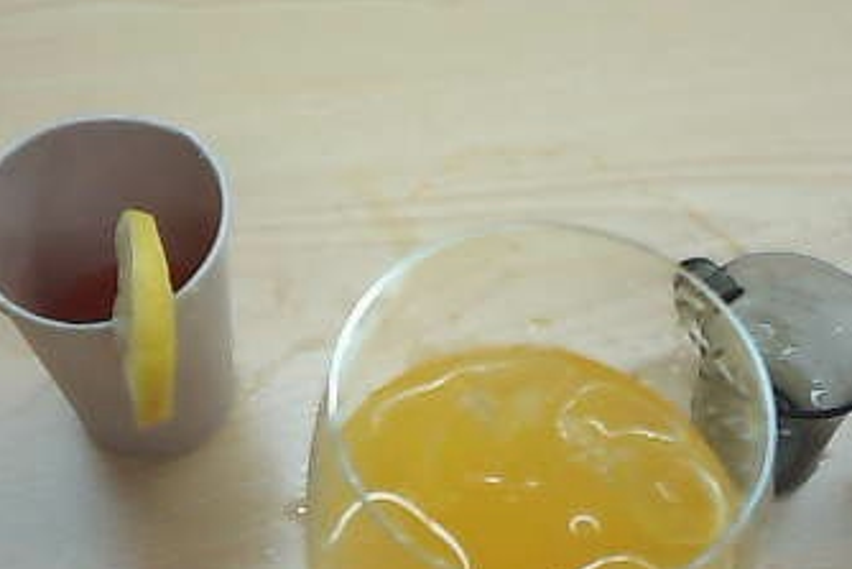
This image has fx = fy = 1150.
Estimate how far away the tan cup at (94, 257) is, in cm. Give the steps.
Physical size ~ 10.3 cm
Edge pixels: (91, 118), (100, 444)
Size in pixels = sqrt((100 - 91)**2 + (444 - 118)**2) = 326 px
Depth = focal length * physical size / size in pixels = 1150 * 10.3 / 326 = 36.3 cm
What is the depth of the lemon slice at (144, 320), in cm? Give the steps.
Physical size ~ 5.4 cm
Edge pixels: (133, 209), (155, 425)
Size in pixels = sqrt((155 - 133)**2 + (425 - 209)**2) = 217 px
Depth = focal length * physical size / size in pixels = 1150 * 5.4 / 217 = 28.6 cm
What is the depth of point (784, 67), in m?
0.486
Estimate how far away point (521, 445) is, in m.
0.195
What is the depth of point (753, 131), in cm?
46.6
